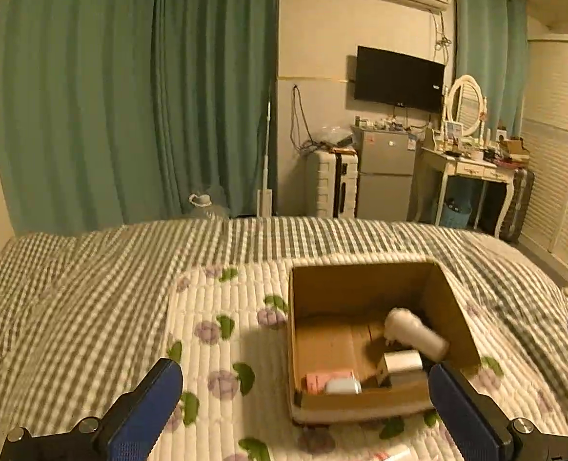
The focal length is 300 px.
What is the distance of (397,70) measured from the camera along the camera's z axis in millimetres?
1965

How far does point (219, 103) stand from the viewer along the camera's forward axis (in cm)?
215.5

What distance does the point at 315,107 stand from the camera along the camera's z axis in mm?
2159

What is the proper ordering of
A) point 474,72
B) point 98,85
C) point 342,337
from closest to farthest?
point 342,337
point 98,85
point 474,72

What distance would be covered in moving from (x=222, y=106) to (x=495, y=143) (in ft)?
7.59

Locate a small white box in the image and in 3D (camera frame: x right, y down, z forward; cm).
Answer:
[401, 362], at (15.1, 16.6, 33.7)

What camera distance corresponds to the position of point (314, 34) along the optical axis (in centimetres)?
193.0

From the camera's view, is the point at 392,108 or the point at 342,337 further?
the point at 392,108

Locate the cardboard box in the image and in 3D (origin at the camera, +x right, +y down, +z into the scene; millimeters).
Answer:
(456, 318), at (227, 110, 336)

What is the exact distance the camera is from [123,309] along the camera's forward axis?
16.58 inches

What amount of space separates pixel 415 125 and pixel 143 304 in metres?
2.40

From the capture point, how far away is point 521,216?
80.86 inches

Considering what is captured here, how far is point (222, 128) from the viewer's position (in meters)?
2.22

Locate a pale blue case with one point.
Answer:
[342,385]

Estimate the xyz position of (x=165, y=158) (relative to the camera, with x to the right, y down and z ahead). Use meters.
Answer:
(-0.940, -0.595, 2.216)

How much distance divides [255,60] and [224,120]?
530 mm

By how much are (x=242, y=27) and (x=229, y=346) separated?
233.9cm

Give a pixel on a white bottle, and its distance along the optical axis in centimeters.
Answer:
(415,332), 36.3 centimeters

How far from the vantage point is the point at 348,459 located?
0.884 ft

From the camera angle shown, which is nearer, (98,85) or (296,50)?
(98,85)

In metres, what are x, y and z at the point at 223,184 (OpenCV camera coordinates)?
(-0.489, -0.383, 2.396)
